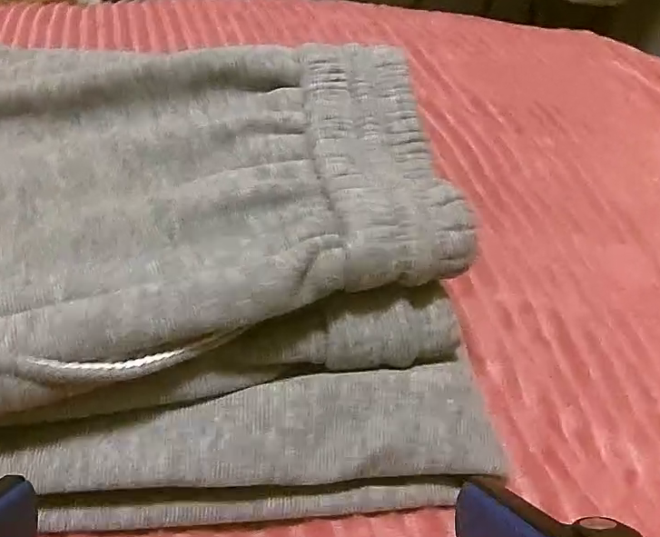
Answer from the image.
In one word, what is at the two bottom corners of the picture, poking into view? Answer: Gripper
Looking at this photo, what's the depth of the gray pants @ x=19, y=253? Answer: 232 mm
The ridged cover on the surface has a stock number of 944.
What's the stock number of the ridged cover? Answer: The ridged cover's stock number is 944.
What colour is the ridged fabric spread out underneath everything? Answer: Coral pink
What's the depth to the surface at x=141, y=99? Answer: 298 mm
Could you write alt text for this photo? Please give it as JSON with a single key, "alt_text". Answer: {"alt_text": "Folded gray garment with a gathered elastic band lying on a ridged pink cover, with gripper tips at the bottom corners"}
